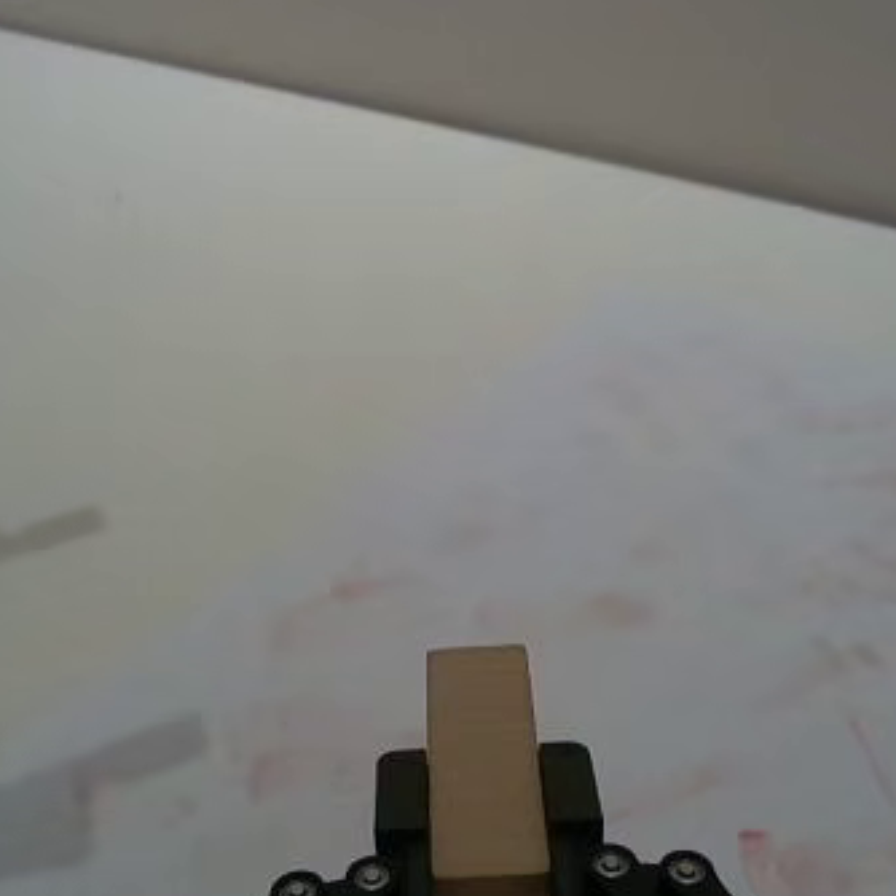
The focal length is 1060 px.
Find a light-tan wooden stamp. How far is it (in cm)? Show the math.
Location: (484, 776)
Edges: (429, 815), (542, 809)
Apparent size = sqrt((542 - 429)^2 + (815 - 809)^2) = 113 px
Physical size: about 1.7 cm
Depth = focal length * physical size / apparent size = 1060 * 1.7 / 113 = 15.9 cm
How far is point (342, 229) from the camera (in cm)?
41.1
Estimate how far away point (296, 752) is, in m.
0.226
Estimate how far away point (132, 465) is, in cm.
30.5
